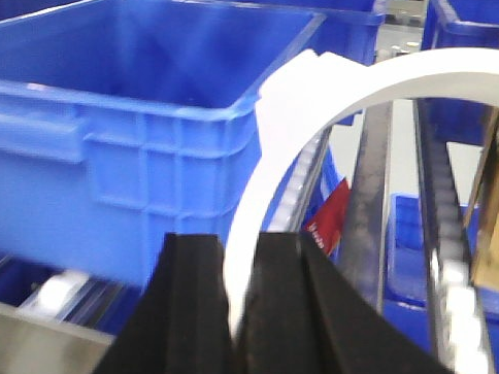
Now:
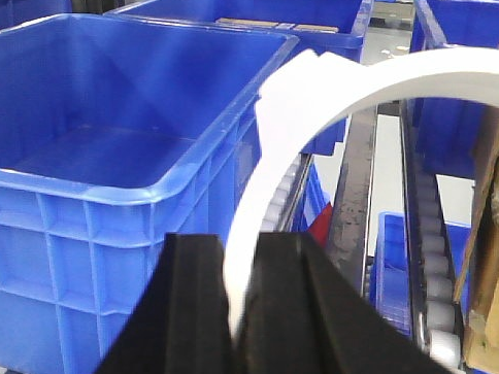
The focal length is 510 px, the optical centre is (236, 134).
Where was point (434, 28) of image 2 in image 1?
[447, 9]
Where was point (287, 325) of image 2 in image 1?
on the gripper
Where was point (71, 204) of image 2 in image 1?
[162, 123]
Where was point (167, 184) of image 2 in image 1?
[239, 107]
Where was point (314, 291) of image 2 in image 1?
on the gripper
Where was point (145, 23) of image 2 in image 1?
[184, 3]
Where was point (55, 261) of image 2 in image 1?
[145, 171]
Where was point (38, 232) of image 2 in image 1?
[133, 148]
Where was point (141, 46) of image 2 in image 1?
[180, 24]
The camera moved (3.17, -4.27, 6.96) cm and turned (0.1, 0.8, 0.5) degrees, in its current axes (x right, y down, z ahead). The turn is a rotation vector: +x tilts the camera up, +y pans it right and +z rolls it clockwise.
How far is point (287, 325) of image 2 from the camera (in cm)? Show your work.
Match in image 1: it moves with the camera, so can't triangulate
Depth by eye ≈ 8.6 cm
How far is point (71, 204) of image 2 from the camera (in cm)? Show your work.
Match in image 1: (162, 123)
Lens distortion: small
Without the rotation = (162, 123) rotated by (-0.1, -0.8, -0.5) degrees = (155, 125)
Shift in x = 155 - 71 = 84 px
Pixels from centre = 155 - 236 = -81 px
Depth = (focal length * move right - pixels from centre * move ahead) / shift = (510 * 3.17 - (-81) * 6.96) / 84 = (1616.7 - (-563.76)) / 84 = 2180.46 / 84 = 26.0 cm
